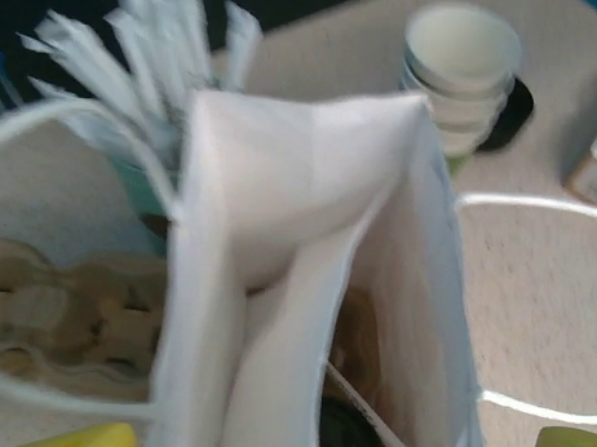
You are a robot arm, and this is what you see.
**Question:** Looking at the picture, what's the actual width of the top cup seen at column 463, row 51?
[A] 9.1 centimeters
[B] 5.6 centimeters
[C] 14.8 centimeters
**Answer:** A

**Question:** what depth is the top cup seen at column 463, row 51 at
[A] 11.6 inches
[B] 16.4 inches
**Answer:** B

